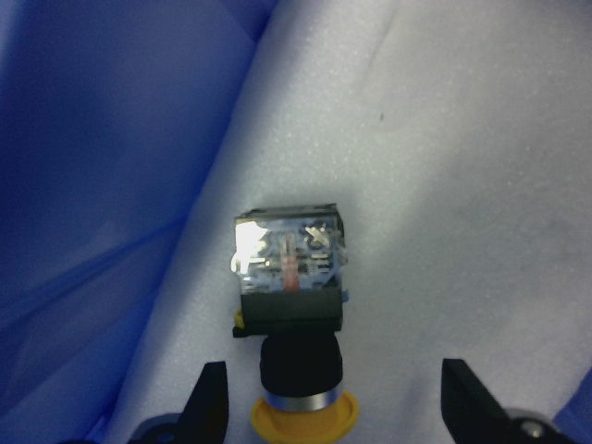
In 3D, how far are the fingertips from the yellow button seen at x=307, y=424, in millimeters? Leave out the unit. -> 21
